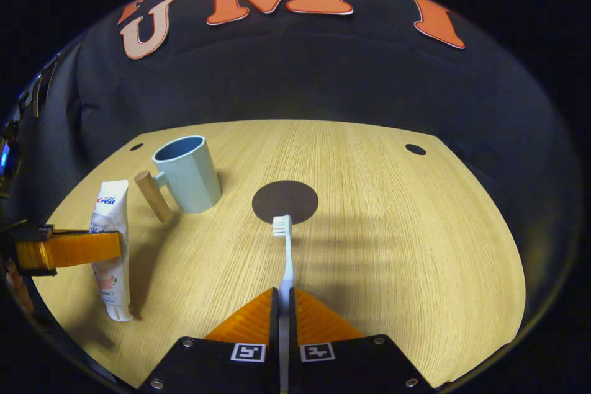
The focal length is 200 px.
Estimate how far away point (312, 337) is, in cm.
7.6
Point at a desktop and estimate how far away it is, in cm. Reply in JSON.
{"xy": [409, 256], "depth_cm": 18.6}
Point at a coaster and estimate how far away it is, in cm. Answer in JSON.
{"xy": [285, 201], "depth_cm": 26.7}
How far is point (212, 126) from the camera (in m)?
0.535
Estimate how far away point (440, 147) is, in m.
0.377
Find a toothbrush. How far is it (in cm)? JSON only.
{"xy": [288, 273], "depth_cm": 15.0}
